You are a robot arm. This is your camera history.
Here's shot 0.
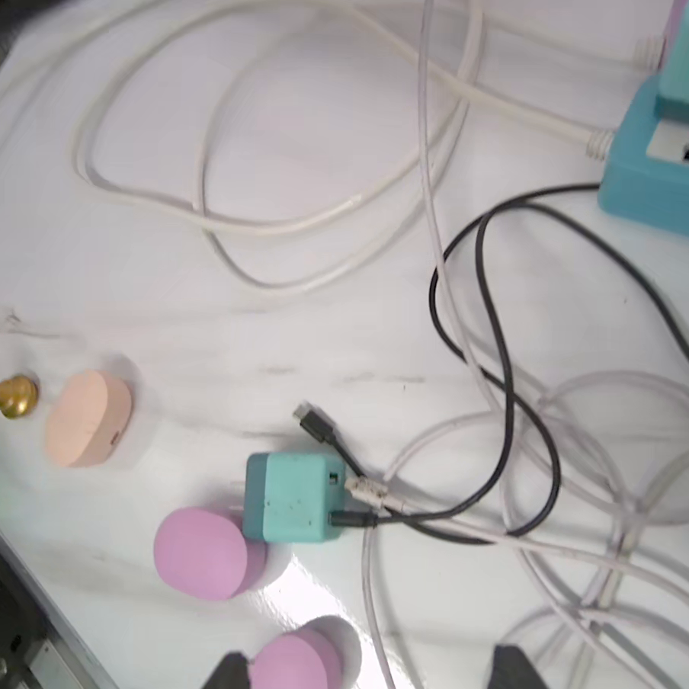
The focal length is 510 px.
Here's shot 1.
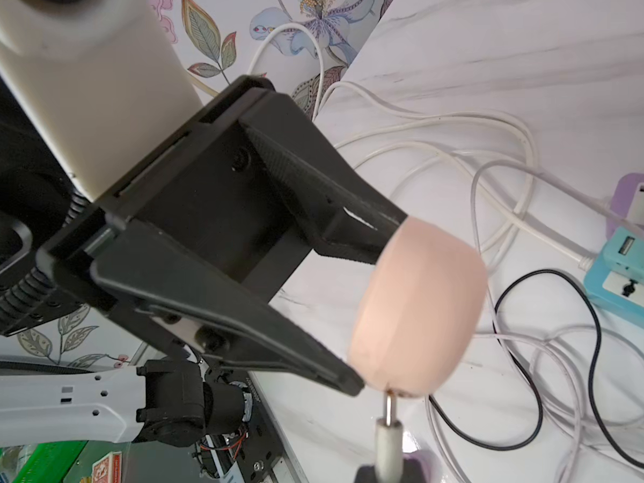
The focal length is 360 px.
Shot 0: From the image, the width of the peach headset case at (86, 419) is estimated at 4.3 centimeters.
